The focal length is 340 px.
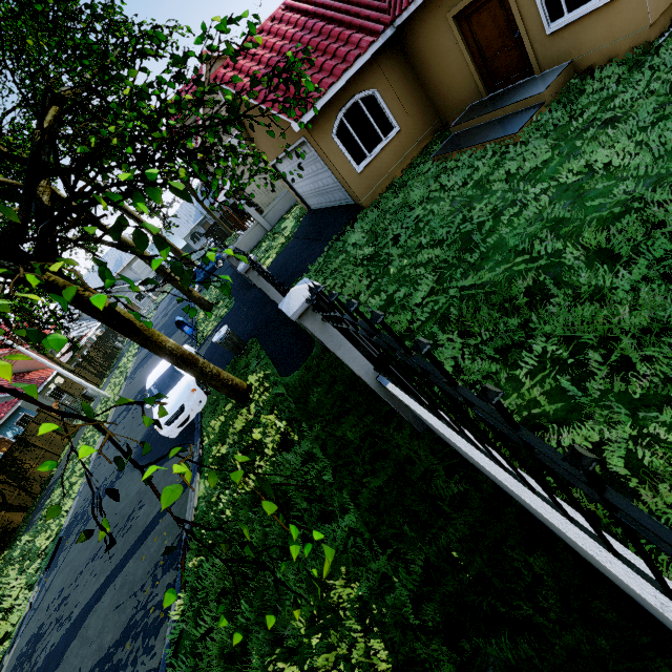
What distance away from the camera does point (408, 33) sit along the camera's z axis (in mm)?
9586

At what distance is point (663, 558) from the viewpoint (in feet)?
7.39

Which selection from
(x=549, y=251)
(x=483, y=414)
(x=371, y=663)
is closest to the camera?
(x=483, y=414)

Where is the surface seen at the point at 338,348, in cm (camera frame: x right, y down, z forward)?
(3, 13, 358)

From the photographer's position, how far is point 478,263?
556 centimetres

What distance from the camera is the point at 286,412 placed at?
668 centimetres

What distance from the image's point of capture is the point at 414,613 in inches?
131

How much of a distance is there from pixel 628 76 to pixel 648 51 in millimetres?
1028

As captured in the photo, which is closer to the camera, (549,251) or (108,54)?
(549,251)

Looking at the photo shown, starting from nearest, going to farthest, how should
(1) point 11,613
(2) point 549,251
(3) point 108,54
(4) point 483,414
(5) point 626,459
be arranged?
(4) point 483,414 < (5) point 626,459 < (2) point 549,251 < (3) point 108,54 < (1) point 11,613

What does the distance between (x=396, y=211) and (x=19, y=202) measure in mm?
9103

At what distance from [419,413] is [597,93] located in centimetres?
732

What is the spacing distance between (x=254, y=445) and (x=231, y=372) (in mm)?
4198

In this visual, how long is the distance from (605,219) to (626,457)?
3337 millimetres

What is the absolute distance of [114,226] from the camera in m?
1.94

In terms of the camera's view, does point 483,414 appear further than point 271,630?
No

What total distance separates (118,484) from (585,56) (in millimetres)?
17028

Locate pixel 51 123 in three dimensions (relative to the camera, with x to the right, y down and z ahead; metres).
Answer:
(-5.47, -4.10, 6.47)

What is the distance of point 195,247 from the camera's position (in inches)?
2160

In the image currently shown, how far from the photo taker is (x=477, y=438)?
2037 mm

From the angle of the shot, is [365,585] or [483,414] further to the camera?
[365,585]

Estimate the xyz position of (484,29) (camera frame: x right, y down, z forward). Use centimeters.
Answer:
(362, -746, 819)

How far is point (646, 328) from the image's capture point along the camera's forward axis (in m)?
3.52
